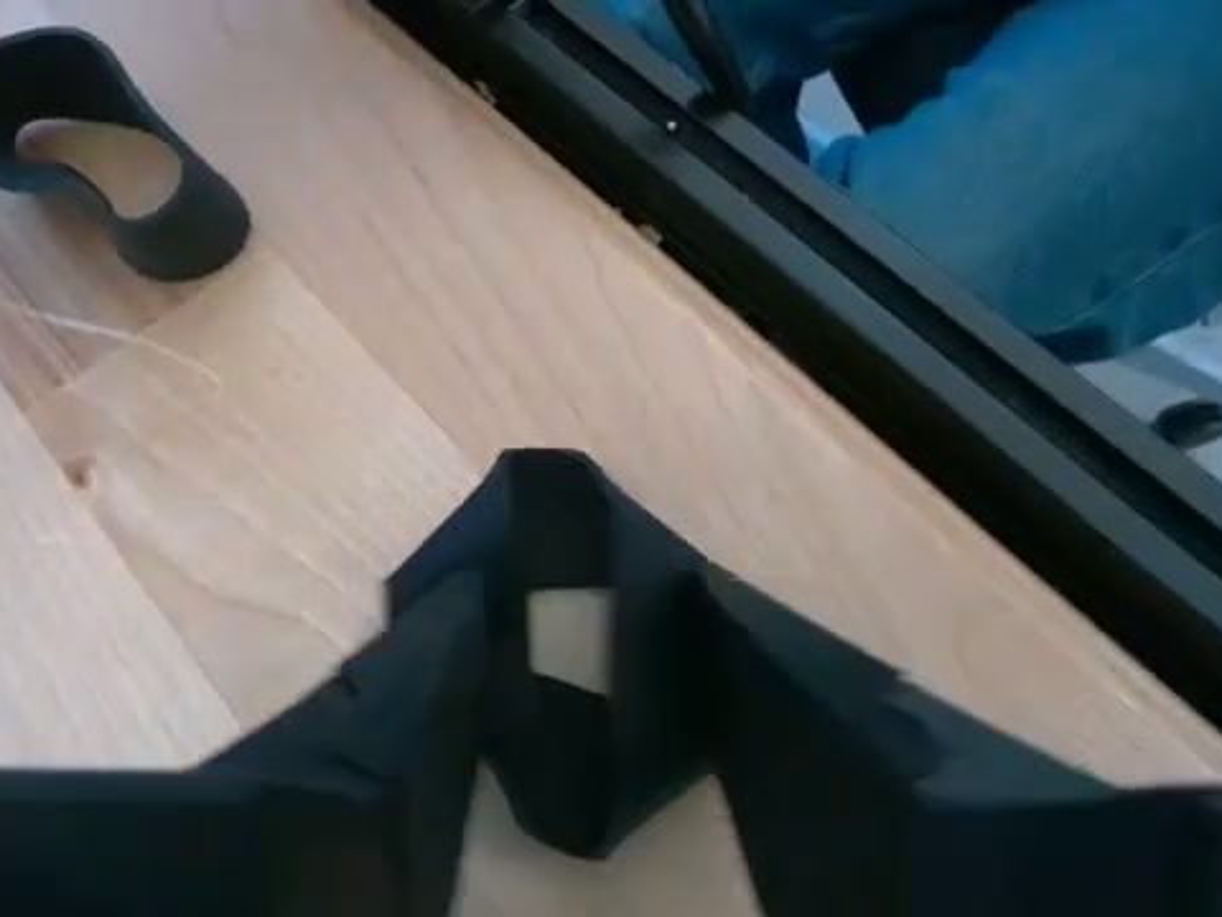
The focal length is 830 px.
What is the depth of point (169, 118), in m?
0.133
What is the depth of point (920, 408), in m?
0.112
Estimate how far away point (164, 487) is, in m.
0.111
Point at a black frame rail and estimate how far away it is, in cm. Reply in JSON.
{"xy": [1134, 533], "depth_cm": 10.4}
